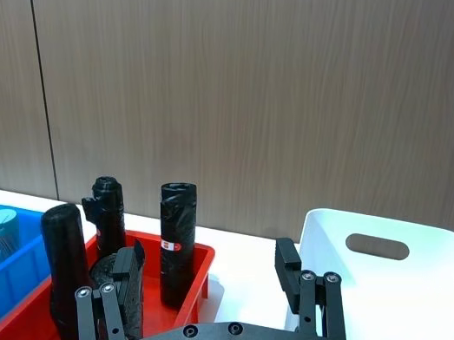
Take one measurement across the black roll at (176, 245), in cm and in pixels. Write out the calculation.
Actual size ≈ 4.0 cm
Opposite edges: (161, 245), (193, 245)
Size in pixels = 193 - 161 = 32 px
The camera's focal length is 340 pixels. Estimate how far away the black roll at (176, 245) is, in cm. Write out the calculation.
Distance from the camera = focal length × actual size / size in pixels = 340 × 4.0 / 32 = 42.5 cm
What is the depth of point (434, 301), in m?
0.45
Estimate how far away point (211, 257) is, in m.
0.45
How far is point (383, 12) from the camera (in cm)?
46.7
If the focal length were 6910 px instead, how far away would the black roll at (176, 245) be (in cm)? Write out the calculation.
Distance from the camera = focal length × actual size / size in pixels = 6910 × 4.0 / 32 = 863.8 cm
